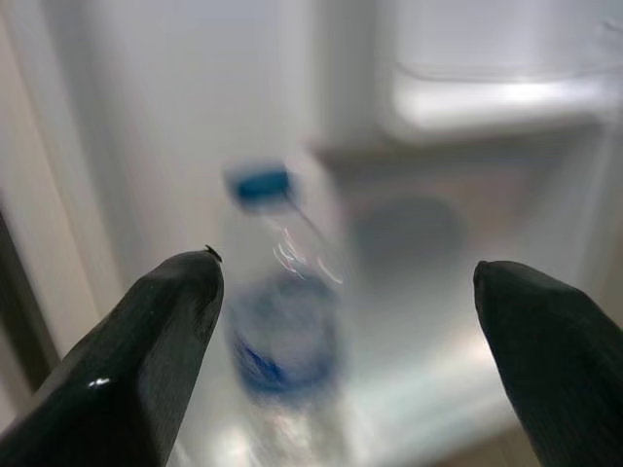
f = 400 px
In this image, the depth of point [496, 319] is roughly 9.0 cm.
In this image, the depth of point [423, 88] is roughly 24.3 cm.
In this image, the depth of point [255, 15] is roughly 20.8 cm.
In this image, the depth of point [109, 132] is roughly 19.5 cm.
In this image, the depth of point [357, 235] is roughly 27.7 cm.
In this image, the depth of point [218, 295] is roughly 9.6 cm.
